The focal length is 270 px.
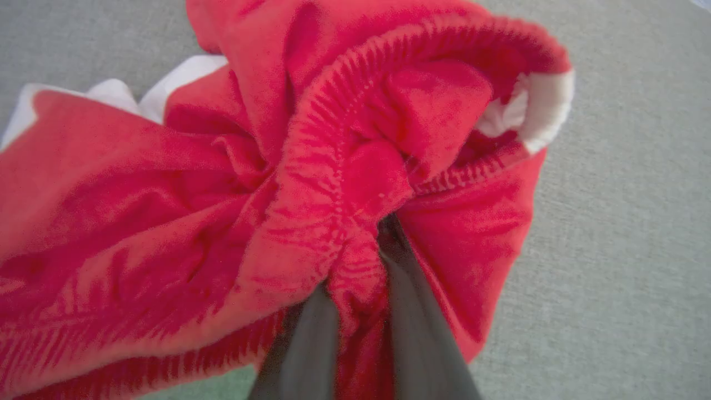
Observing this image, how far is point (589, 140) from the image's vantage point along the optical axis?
0.130 metres

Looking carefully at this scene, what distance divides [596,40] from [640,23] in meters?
0.045

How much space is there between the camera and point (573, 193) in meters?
0.122

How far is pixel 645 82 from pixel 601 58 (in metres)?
0.029

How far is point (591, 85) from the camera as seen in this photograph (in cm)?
13.7

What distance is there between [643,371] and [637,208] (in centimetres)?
7.4

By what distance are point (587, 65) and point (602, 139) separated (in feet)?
0.136

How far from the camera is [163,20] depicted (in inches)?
5.12

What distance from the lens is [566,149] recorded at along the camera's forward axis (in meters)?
0.127

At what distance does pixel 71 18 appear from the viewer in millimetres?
127

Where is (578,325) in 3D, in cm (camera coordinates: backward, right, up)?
(-10.7, 9.3, -5.6)

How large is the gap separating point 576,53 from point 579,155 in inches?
2.29

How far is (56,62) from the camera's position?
12.1cm

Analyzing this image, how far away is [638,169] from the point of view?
0.129m

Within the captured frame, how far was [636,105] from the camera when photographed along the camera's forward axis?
13.7cm

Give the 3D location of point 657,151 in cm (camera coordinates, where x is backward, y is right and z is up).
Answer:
(-13.3, 15.8, 2.0)

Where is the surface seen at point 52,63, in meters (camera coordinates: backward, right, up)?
(-0.121, -0.142, 0.060)
